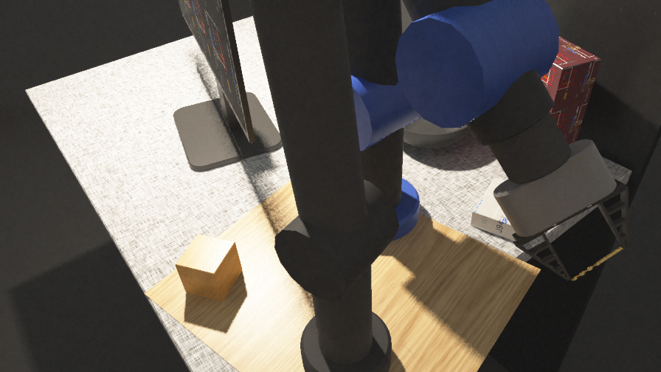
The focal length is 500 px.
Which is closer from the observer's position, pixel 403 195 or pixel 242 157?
pixel 403 195

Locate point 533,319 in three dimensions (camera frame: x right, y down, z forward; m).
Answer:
(0.467, 0.308, 1.155)

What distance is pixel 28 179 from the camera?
211.2 centimetres

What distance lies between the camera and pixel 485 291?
63.1cm

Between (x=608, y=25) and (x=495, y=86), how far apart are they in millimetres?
466

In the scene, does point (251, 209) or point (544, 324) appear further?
point (544, 324)

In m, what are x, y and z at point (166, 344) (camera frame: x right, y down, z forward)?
(-0.476, 0.459, 1.457)

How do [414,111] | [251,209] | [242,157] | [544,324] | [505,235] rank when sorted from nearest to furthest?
1. [414,111]
2. [505,235]
3. [251,209]
4. [242,157]
5. [544,324]

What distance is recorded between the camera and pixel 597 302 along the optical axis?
147.3cm

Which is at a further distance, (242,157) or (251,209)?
(242,157)

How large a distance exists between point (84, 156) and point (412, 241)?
0.62 meters

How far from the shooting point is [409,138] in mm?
828

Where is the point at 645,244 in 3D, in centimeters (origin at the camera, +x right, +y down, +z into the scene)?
(102.3, 19.0, 163.1)

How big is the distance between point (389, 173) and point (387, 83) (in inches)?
5.18

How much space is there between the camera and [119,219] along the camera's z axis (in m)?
0.78

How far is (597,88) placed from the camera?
30.99 inches

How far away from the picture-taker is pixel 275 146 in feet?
2.92

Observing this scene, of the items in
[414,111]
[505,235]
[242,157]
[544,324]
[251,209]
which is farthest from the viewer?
[544,324]

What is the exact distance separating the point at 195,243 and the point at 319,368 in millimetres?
236

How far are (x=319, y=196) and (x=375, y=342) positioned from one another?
23.7cm

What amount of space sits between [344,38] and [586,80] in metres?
0.49

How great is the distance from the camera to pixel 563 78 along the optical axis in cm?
66.5

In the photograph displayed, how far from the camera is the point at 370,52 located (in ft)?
1.81
